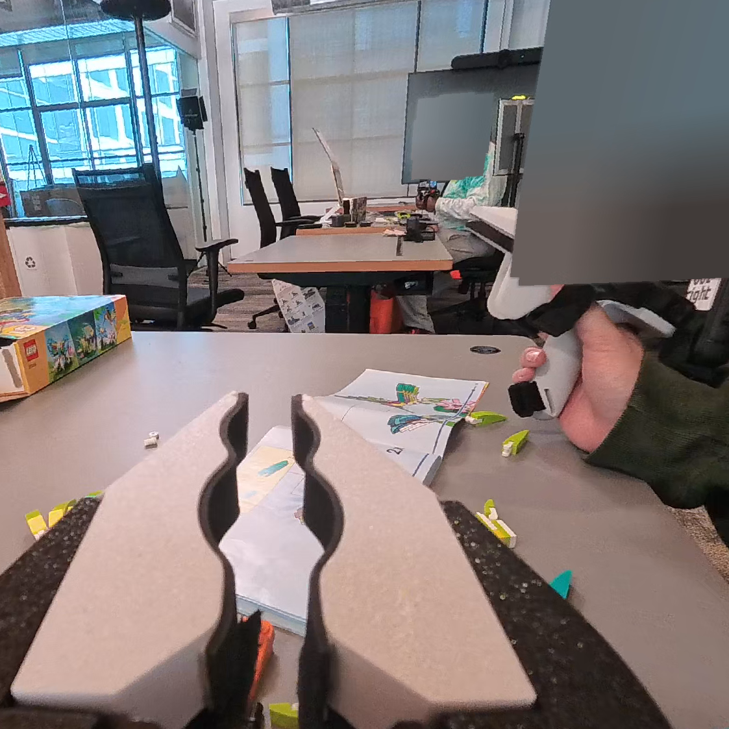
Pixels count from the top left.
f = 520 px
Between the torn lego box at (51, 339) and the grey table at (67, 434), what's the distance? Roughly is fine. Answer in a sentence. The real-world distance between the torn lego box at (51, 339) and the grey table at (67, 434) is approximately 18 centimeters.
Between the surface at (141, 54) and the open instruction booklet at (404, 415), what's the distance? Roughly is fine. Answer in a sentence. The real-world distance between the surface at (141, 54) and the open instruction booklet at (404, 415) is approximately 380 centimeters.
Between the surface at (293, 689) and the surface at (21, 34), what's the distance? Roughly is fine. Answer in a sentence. The real-world distance between the surface at (293, 689) and the surface at (21, 34) is approximately 633 centimeters.
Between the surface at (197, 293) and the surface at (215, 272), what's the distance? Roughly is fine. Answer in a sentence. The real-world distance between the surface at (197, 293) and the surface at (215, 272) is approximately 17 centimeters.
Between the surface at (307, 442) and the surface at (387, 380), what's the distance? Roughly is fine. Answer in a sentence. The real-world distance between the surface at (307, 442) and the surface at (387, 380) is approximately 45 centimeters.
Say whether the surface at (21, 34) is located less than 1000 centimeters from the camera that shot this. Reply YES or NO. YES
